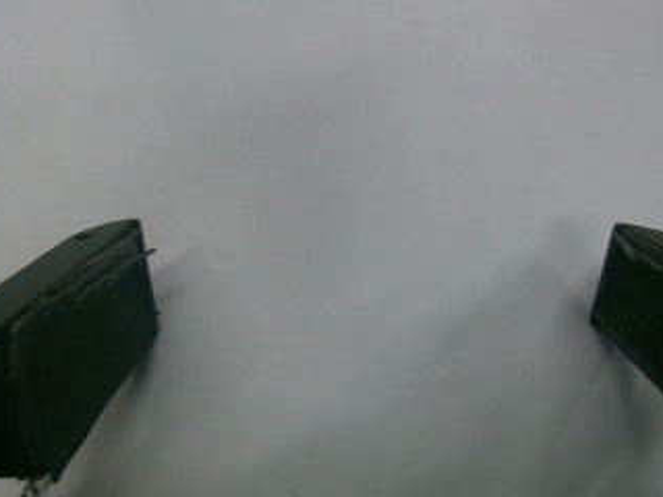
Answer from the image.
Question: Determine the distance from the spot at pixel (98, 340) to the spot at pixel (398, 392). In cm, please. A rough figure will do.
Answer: About 6 cm.

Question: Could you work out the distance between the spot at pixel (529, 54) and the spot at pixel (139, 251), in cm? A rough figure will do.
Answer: About 12 cm.

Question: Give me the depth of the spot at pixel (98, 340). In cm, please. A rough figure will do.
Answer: About 7 cm.

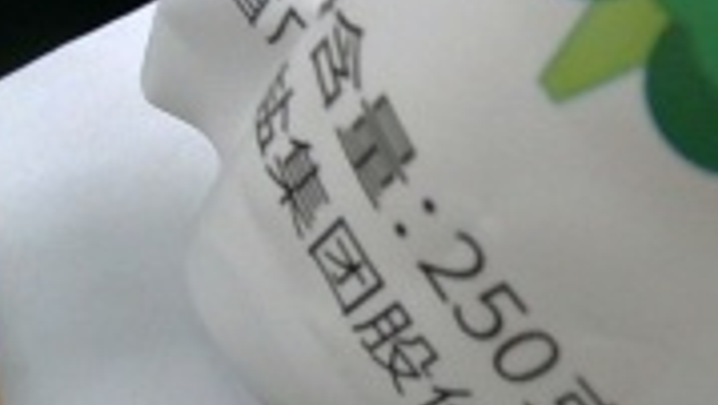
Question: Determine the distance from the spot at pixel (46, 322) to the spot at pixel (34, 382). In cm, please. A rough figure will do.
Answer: About 2 cm.

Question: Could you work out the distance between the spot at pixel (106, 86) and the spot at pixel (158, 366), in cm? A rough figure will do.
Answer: About 16 cm.

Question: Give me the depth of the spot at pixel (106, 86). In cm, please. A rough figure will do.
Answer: About 35 cm.

